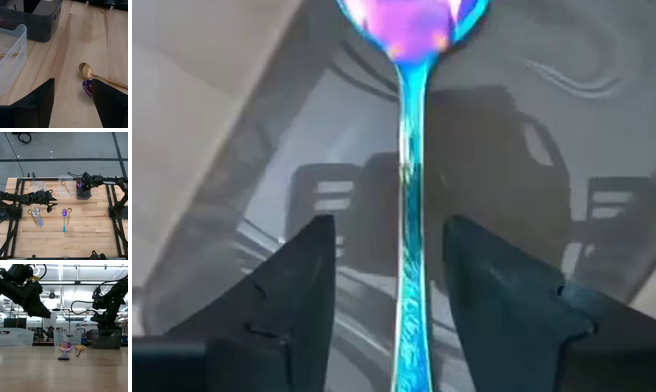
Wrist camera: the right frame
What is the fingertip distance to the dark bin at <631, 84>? 7.3cm
